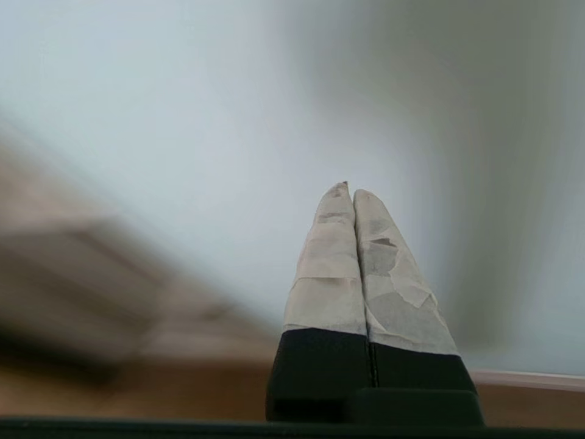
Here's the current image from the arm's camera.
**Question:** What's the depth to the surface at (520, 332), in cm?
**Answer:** roughly 53.8 cm

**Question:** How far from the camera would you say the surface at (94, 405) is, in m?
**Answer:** roughly 1.005 m

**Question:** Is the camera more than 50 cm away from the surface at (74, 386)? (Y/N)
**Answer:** Y

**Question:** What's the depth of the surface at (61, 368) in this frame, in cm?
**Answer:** roughly 96.7 cm

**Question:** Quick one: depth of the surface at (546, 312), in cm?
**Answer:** roughly 47.7 cm

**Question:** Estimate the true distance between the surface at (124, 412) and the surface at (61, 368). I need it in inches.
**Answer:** roughly 7.5 in

